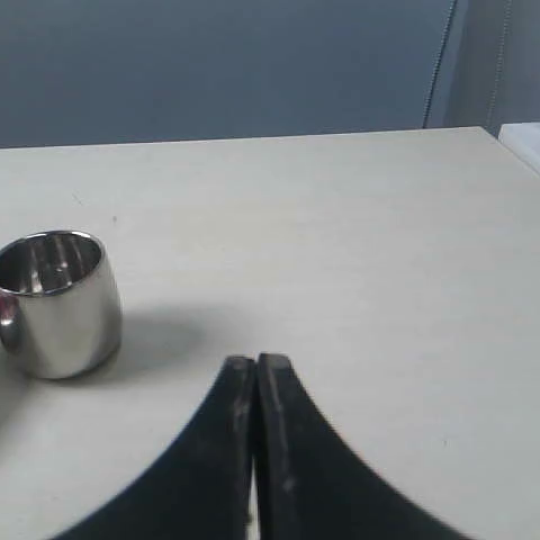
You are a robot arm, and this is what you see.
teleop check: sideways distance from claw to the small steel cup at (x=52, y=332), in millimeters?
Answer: 118 millimeters to the left, more or less.
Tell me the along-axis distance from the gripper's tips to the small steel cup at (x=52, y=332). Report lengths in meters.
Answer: 0.186 meters forward.
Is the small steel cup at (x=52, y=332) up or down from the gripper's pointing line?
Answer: The gripper should go down.
